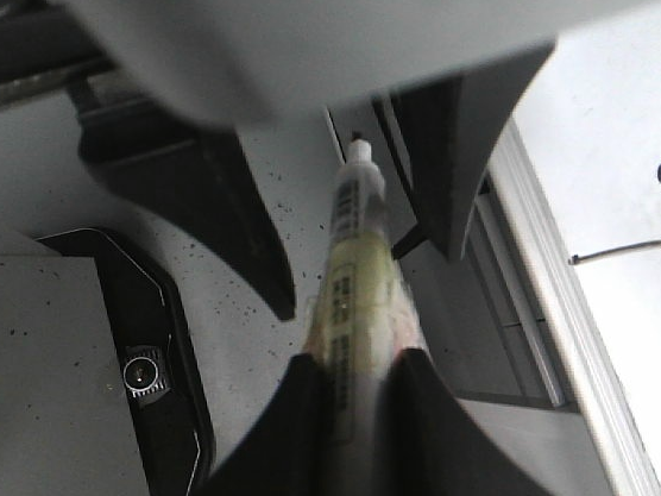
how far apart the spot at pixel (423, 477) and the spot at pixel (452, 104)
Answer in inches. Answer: about 2.7in
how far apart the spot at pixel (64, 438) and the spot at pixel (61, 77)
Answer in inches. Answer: about 25.8in
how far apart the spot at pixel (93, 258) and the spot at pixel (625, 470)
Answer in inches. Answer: about 32.6in
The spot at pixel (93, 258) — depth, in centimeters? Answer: about 91.6cm
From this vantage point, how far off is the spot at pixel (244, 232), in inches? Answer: about 4.8in
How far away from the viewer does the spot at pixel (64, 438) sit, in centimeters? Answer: about 65.8cm
